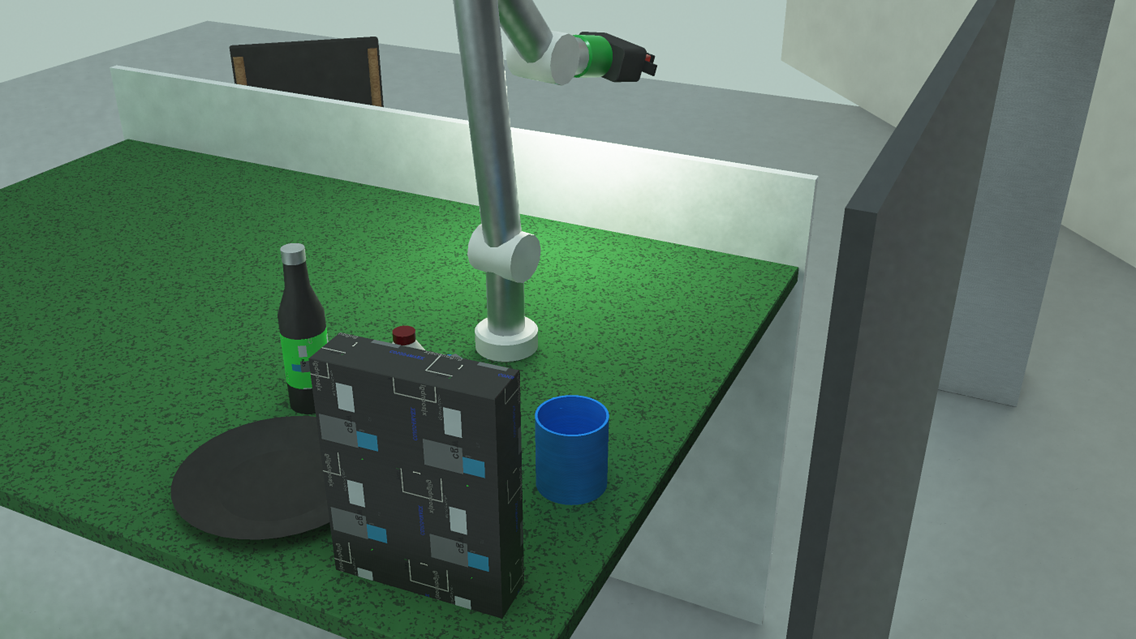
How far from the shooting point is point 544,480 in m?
1.269

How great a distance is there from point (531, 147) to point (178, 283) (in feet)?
2.165

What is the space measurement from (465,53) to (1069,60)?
1794 millimetres

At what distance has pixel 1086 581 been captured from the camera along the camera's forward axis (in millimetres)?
2350

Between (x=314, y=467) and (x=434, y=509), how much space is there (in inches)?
12.34

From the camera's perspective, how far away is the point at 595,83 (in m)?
5.722

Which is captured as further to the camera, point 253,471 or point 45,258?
point 45,258

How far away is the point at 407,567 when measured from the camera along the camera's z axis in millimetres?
1120

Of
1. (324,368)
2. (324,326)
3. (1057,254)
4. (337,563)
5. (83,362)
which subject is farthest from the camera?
(1057,254)

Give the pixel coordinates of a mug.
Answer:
(571, 456)

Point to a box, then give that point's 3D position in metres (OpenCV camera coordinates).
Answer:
[422,469], at (-0.143, 0.147, 1.049)

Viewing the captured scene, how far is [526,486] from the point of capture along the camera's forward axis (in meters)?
1.297

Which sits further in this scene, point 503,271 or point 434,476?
point 503,271

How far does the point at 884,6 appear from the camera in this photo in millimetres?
5064

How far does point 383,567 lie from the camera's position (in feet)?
3.723

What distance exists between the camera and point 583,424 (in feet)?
4.298

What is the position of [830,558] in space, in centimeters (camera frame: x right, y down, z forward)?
(20.4, 18.5, 83.1)

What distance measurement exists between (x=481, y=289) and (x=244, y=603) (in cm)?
99.8

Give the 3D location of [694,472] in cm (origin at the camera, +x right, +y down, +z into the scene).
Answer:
(25.3, 30.4, 213.1)
